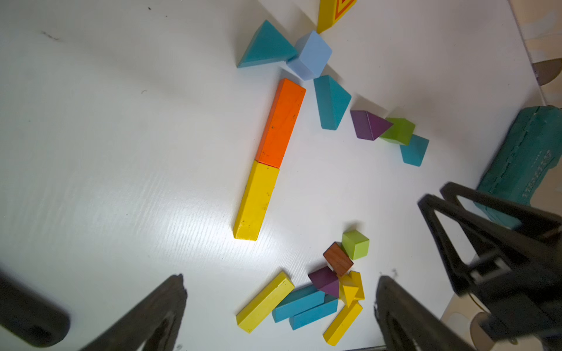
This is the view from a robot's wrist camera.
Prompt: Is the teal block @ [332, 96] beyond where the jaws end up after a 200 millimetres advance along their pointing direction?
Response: No

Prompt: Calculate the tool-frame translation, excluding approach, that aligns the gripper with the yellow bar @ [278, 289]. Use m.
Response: 0.003 to the left, then 0.176 down

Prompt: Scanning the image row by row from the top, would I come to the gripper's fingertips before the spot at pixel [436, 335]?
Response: Yes

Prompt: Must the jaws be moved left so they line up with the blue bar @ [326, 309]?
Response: No

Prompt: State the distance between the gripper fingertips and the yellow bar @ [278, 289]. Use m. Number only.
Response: 0.212

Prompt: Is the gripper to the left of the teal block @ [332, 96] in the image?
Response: Yes

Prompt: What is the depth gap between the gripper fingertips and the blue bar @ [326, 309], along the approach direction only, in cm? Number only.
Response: 14.1

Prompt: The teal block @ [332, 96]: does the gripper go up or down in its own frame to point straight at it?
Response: up

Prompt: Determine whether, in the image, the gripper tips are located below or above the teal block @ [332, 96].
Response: Below

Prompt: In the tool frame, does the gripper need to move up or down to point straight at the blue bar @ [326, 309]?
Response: down

